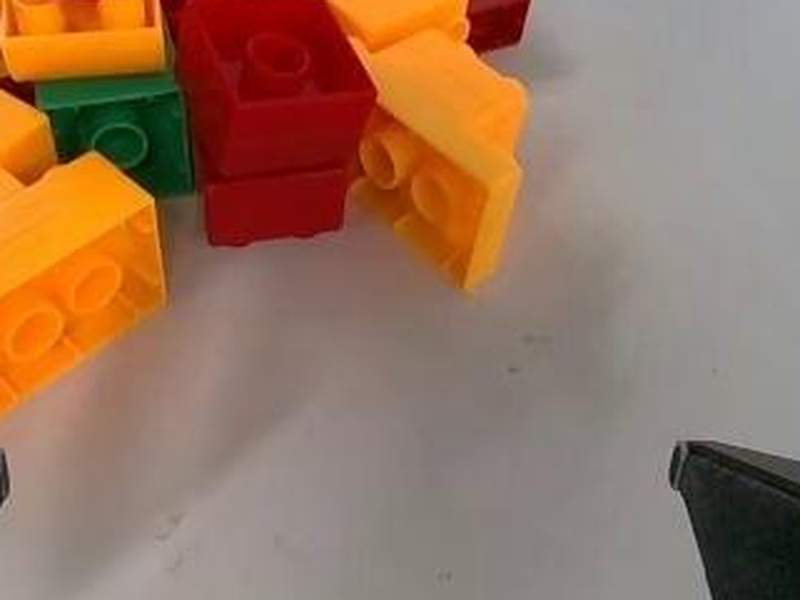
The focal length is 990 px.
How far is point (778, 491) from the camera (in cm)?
8.4
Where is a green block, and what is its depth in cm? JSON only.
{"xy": [125, 128], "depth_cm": 19.7}
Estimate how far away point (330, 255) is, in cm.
21.4
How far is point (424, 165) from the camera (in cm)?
20.1
